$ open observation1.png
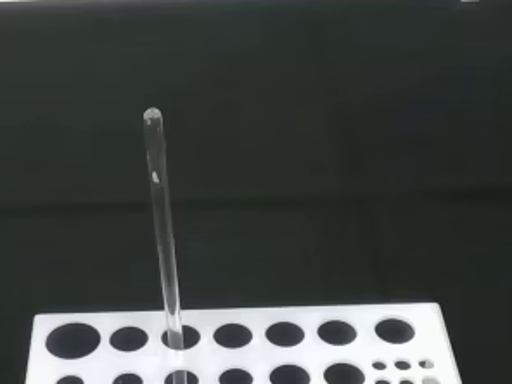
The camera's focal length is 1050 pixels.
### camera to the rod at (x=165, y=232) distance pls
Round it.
Roughly 20 inches from the viewpoint.

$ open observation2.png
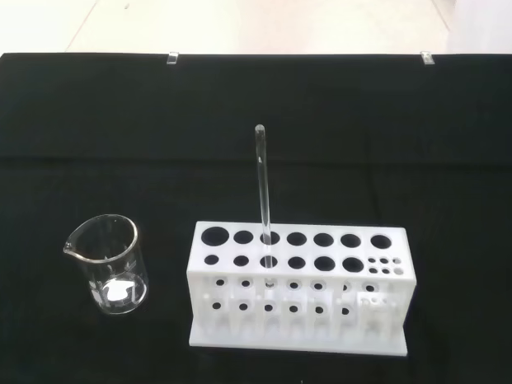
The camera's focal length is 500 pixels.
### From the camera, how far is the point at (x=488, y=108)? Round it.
Looks like 34 inches.

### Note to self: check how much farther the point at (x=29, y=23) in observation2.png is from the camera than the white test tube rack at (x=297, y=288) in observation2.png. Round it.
Roughly 84 inches.

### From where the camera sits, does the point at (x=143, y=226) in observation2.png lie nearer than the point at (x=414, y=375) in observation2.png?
nope

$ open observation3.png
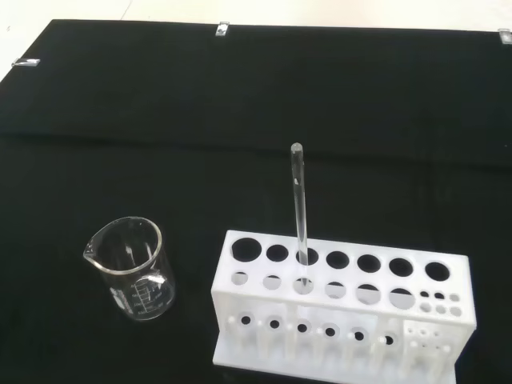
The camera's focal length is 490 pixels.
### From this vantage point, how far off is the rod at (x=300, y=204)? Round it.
Maybe 15 inches.

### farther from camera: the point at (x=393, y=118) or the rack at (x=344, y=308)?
The point at (x=393, y=118) is farther.

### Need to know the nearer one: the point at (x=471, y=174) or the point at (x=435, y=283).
That would be the point at (x=435, y=283).

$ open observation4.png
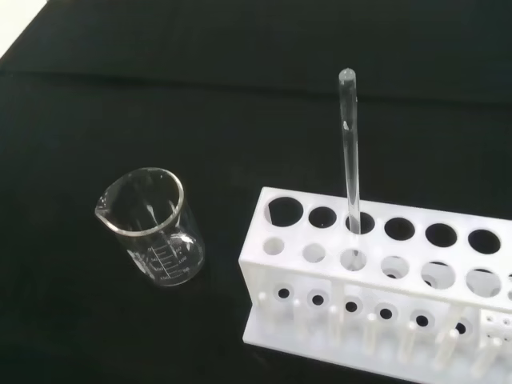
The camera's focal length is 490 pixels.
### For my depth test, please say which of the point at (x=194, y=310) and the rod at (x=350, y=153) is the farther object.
Farther: the point at (x=194, y=310)

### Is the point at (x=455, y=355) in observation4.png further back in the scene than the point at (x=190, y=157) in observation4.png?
nope

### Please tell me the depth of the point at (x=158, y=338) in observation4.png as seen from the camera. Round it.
17 inches.

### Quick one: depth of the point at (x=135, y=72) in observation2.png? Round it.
About 38 inches.

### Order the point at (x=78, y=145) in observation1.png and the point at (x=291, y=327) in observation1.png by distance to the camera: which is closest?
The point at (x=291, y=327) in observation1.png is closer to the camera.

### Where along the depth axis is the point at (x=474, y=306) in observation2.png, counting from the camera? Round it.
Its depth is about 23 inches.

